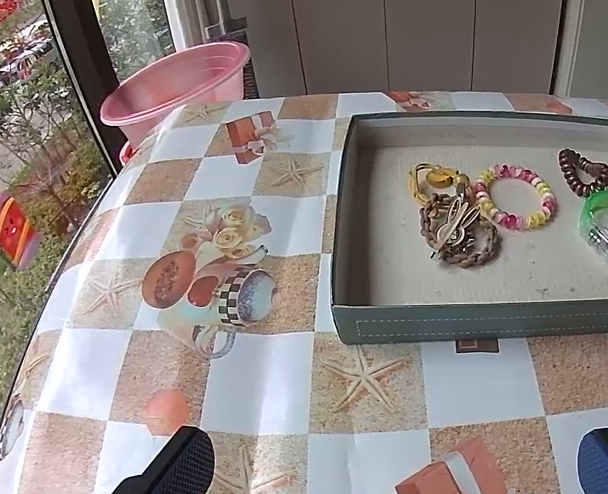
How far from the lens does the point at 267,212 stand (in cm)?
34.9

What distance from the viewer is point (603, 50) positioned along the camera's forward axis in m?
1.05

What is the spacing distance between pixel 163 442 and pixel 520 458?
7.62 inches

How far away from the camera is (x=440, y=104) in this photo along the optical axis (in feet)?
1.45

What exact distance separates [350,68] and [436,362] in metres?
1.39

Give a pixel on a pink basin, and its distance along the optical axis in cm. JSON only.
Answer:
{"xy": [177, 82], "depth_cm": 115.4}

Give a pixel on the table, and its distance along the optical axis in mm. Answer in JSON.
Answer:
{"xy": [262, 430], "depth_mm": 222}

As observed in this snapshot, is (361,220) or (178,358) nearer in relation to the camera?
(178,358)

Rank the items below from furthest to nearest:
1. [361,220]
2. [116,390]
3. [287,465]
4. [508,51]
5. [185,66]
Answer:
[508,51] > [185,66] > [361,220] > [116,390] > [287,465]

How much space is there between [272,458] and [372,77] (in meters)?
1.44

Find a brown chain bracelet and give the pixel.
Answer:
[468, 247]

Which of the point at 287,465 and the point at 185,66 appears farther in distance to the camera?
the point at 185,66

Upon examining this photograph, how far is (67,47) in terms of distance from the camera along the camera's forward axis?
0.93 meters

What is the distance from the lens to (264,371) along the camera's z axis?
9.78 inches

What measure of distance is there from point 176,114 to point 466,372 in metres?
0.44

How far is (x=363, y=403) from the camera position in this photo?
0.733ft

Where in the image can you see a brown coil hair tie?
(582,172)

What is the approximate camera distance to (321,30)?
4.405 feet

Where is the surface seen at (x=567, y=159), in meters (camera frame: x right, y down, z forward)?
(0.210, -0.079, 0.309)

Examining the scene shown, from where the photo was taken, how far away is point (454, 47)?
1.31m

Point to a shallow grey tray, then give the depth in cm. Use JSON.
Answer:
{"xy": [532, 310], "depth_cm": 20.8}

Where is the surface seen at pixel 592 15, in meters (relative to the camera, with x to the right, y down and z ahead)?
(0.811, -0.751, 0.989)
